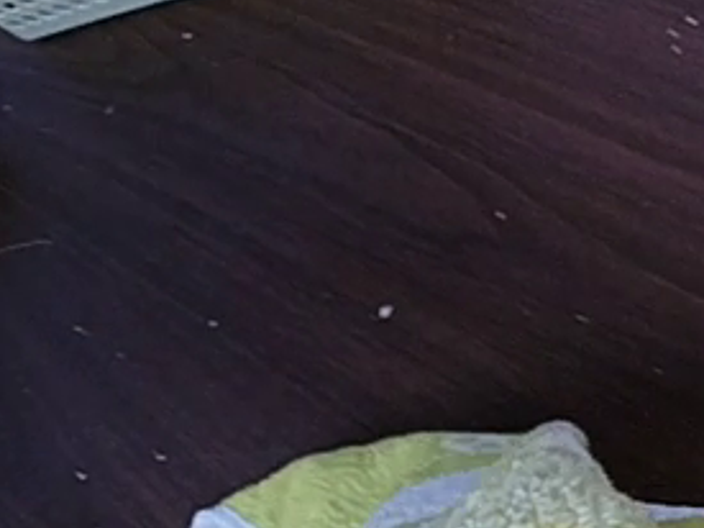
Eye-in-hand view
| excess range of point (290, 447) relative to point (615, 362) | 5.0cm |
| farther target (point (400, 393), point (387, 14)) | point (387, 14) |
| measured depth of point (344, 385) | 30.9cm |
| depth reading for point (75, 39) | 48.1cm |
